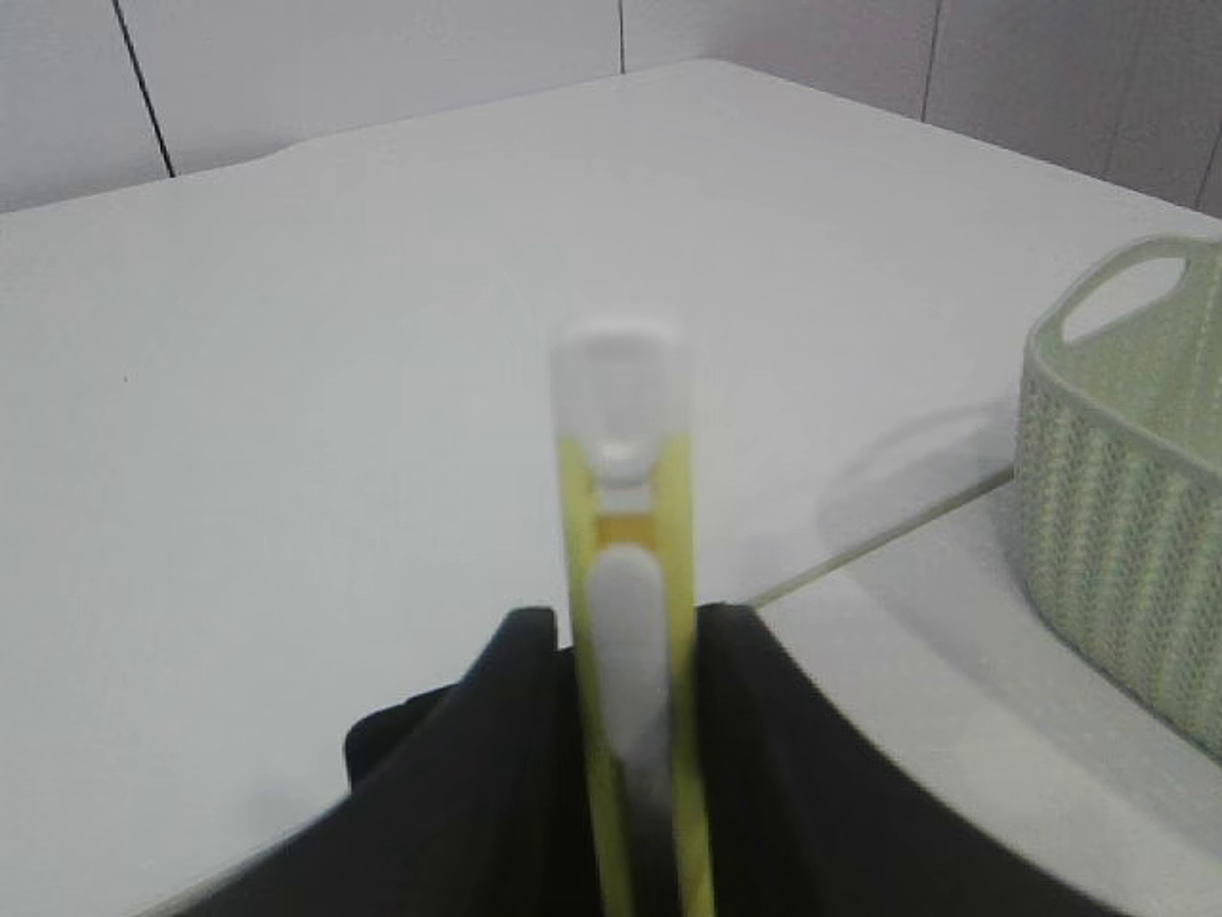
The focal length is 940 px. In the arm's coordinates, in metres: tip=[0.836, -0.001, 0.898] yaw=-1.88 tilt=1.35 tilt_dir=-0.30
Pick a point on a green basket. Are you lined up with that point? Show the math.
Green basket: pixel (1089, 562)
Going straight down, the gripper lands at: (632, 704)
Gap right in the picture ≈ 0.127 m
Gap up in the picture ≈ 0.118 m
Picture right, in the arm's axes = (cos(yaw), sin(yaw)) = (cos(-1.88), sin(-1.88)) = (-0.304, -0.953)
Picture up, in the arm's axes = (-sin(yaw), cos(yaw)) = (0.953, -0.304)
Move = gap right × picture right + gap up × picture up = 0.127 × (-0.304, -0.953) + 0.118 × (0.953, -0.304) = (0.074, -0.157) m
Goal = tip + move = (0.836, -0.001) + (0.074, -0.157) = (0.910, -0.158) m
Length of the move = √(0.074² + (-0.157)²) = 0.174 m
Lined up (within 0.02 m)? 0.174 ≥ 0.02, so no
